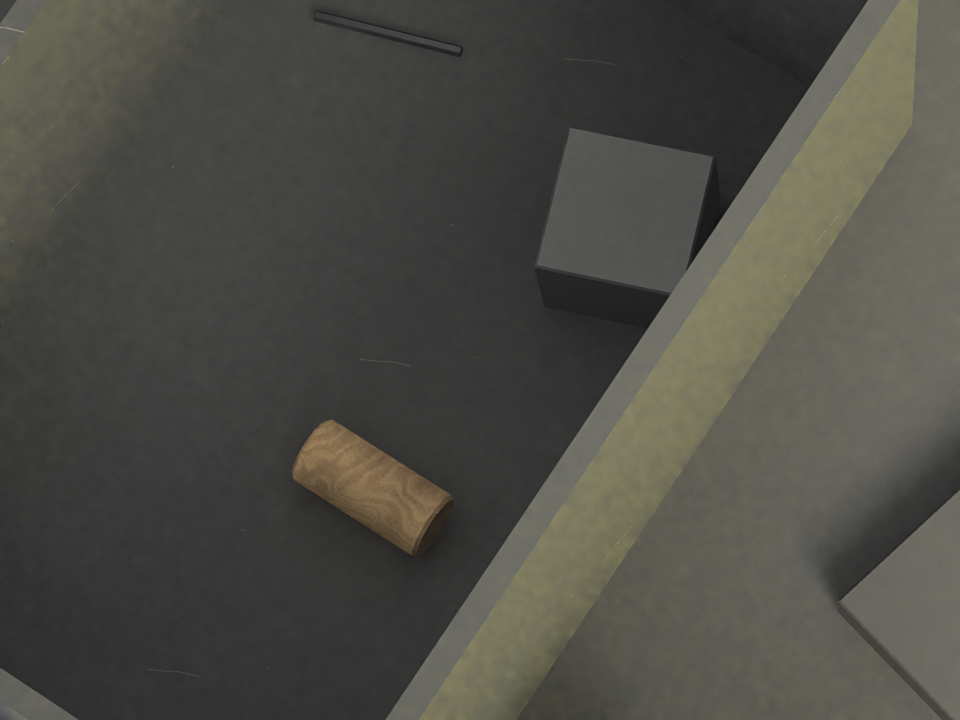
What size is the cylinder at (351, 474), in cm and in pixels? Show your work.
Physical size ≈ 6.0 cm
Opposite edges: (304, 444), (440, 530)
Apparent size = √((440 − 304)² + (530 − 444)²) = 161 px
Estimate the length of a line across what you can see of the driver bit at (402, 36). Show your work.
Physical size ≈ 6.0 cm
Opposite edges: (314, 15), (461, 51)
Apparent size = √((461 − 314)² + (51 − 15)²) = 151 px
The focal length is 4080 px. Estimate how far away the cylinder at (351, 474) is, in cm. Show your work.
Depth = focal length × physical size / apparent size = 4080 × 6.0 / 161 = 152.0 cm
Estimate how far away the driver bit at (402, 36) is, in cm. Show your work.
Depth = focal length × physical size / apparent size = 4080 × 6.0 / 151 = 162.1 cm
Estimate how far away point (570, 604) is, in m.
1.482
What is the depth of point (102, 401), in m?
1.559
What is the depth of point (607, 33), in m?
1.579
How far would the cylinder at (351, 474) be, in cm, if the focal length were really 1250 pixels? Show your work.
Depth = focal length × physical size / apparent size = 1250 × 6.0 / 161 = 46.6 cm
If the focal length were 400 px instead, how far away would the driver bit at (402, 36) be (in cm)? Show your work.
Depth = focal length × physical size / apparent size = 400 × 6.0 / 151 = 15.9 cm
